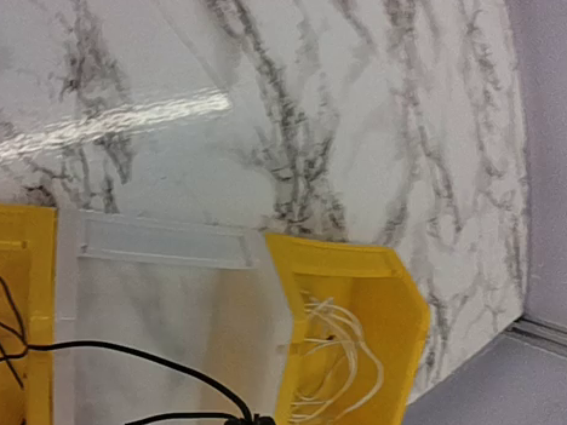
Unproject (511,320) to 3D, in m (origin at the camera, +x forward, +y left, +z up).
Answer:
(0.519, -0.326, -0.148)

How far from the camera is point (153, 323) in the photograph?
0.251 m

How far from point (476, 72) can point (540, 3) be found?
0.574ft

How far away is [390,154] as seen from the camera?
13.64 inches

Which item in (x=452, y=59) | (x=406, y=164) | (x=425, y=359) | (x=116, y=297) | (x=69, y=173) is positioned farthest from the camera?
(x=425, y=359)

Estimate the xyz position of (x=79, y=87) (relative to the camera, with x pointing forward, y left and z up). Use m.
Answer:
(0.213, 0.116, 0.073)

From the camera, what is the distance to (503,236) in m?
0.472

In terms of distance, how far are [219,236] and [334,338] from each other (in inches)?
5.91

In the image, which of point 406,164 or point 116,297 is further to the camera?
point 406,164

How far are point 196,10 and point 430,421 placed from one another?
491mm

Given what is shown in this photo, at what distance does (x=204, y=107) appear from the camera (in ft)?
0.840

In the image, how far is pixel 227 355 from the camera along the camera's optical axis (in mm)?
249

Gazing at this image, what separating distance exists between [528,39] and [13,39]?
0.571 m

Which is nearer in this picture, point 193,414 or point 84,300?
point 84,300

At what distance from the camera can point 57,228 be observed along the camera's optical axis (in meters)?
0.181

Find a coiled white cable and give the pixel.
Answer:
(334, 355)

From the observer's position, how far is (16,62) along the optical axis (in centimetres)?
19.1

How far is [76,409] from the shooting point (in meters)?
0.226
